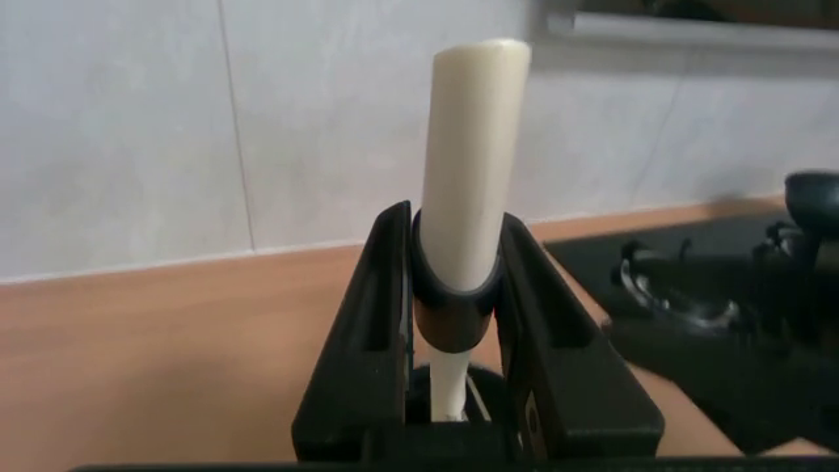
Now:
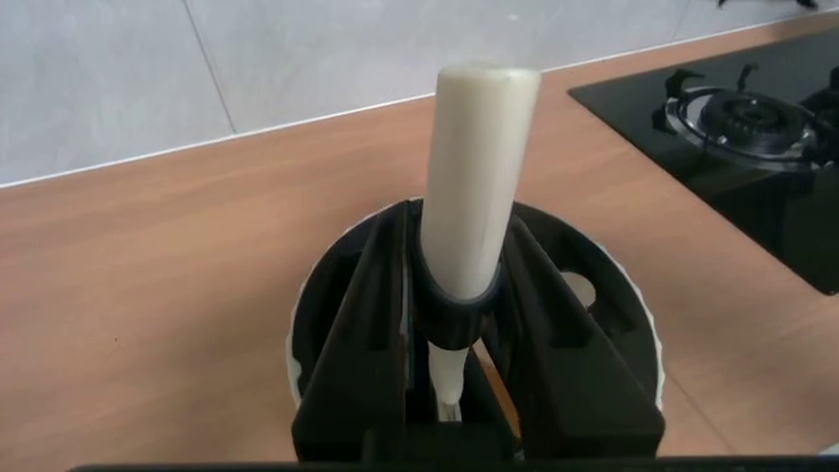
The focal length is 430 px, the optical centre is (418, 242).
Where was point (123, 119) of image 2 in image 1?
[159, 229]
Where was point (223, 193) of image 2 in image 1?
[239, 306]
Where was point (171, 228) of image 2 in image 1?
[189, 336]
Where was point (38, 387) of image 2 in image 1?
out of view
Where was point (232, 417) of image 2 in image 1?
out of view
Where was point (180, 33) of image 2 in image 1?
[227, 169]
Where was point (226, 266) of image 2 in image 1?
[236, 378]
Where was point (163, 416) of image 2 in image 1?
out of view
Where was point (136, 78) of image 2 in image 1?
[181, 198]
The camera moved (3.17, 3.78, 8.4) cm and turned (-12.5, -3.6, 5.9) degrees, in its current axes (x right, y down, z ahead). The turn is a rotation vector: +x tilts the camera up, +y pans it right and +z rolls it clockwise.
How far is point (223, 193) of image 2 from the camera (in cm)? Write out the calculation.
Match in image 1: (239, 306)
Lens distortion: small
Corrected for the turn = (239, 306) rotated by (12.5, 3.6, -5.9) degrees = (274, 227)
Shift in x = 274 - 223 = 51 px
Pixels from centre = 274 - 418 = -144 px
Depth = (focal length * move right - pixels from centre * move ahead) / shift = (430 * 3.17 - (-144) * 8.4) / 51 = (1363.1 - (-1209.6)) / 51 = 2572.7 / 51 = 50.4 cm
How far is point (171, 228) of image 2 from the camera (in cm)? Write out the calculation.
Match in image 1: (189, 336)
Lens distortion: small
Corrected for the turn = (189, 336) rotated by (12.5, 3.6, -5.9) degrees = (234, 260)
Shift in x = 234 - 171 = 63 px
Pixels from centre = 234 - 418 = -184 px
Depth = (focal length * move right - pixels from centre * move ahead) / shift = (430 * 3.17 - (-184) * 8.4) / 63 = (1363.1 - (-1545.6)) / 63 = 2908.7 / 63 = 46.2 cm
